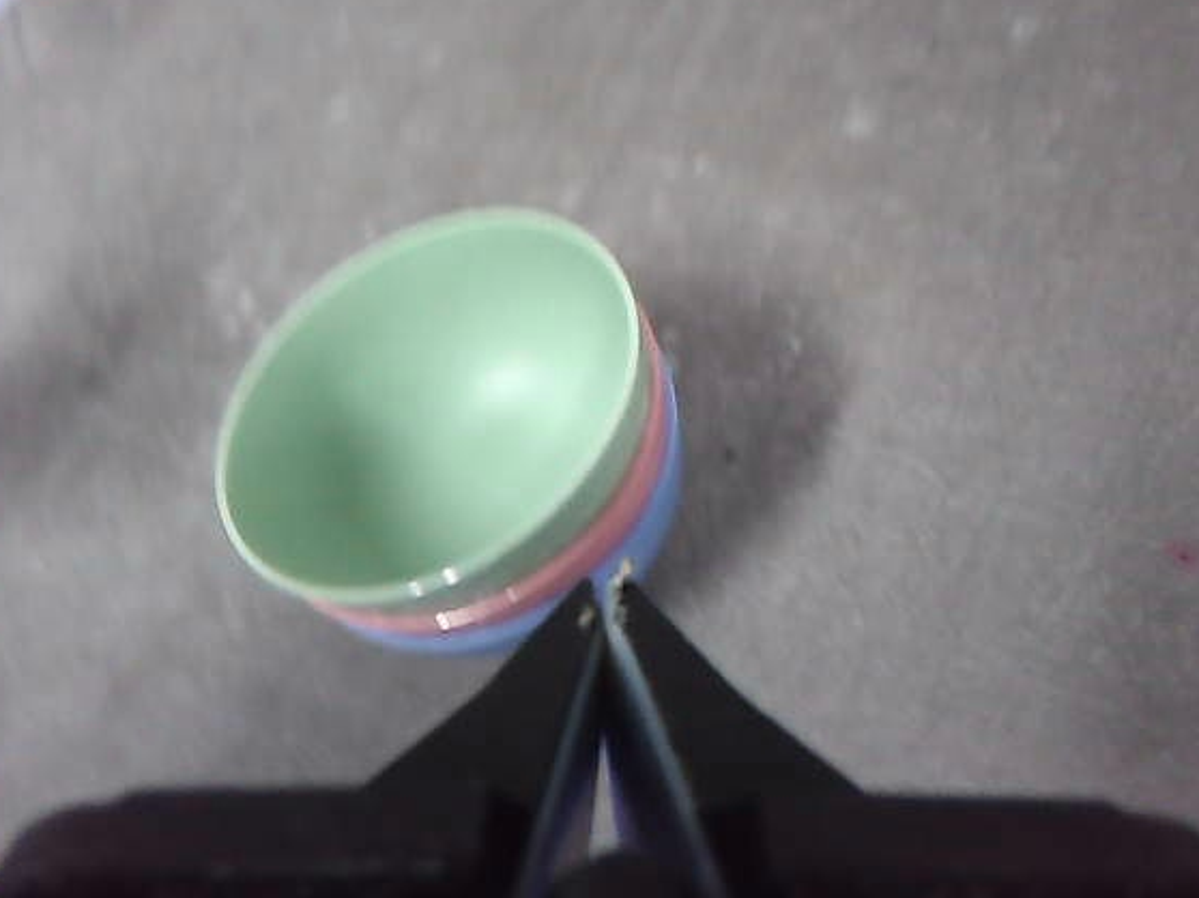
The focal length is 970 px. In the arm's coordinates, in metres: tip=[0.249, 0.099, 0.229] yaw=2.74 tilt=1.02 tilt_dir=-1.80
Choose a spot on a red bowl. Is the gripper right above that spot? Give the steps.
Red bowl: pixel (643, 467)
Going straight down, the gripper lands at: (783, 894)
Gap right in the image ≈ -0.022 m
Gap up in the image ≈ 0.107 m
Image right, in the arm's axes = (cos(yaw), sin(yaw)) = (cos(2.74), sin(2.74)) = (-0.920, 0.391)
Image up, in the arm's axes = (-sin(yaw), cos(yaw)) = (-0.391, -0.920)
Move = gap right × image right + gap up × image up = -0.022 × (-0.920, 0.391) + 0.107 × (-0.391, -0.920) = (-0.022, -0.107) m
Goal = tip + move = (0.249, 0.099) + (-0.022, -0.107) = (0.227, -0.008) m
Distance to move = √((-0.022)² + (-0.107)²) = 0.109 m
Lined up (within 0.02 m)? 0.109 ≥ 0.02, so no
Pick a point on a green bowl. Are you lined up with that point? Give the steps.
Green bowl: pixel (437, 402)
Going straight down, the gripper lands at: (783, 894)
Gap right in the image ≈ -0.115 m
Gap up in the image ≈ 0.173 m
Image right, in the arm's axes = (cos(yaw), sin(yaw)) = (cos(2.74), sin(2.74)) = (-0.920, 0.391)
Image up, in the arm's axes = (-sin(yaw), cos(yaw)) = (-0.391, -0.920)
Move = gap right × image right + gap up × image up = -0.115 × (-0.920, 0.391) + 0.173 × (-0.391, -0.920) = (0.038, -0.204) m
Goal = tip + move = (0.249, 0.099) + (0.038, -0.204) = (0.287, -0.105) m
Distance to move = √(0.038² + (-0.204)²) = 0.208 m
Lined up (within 0.02 m)? 0.208 ≥ 0.02, so no
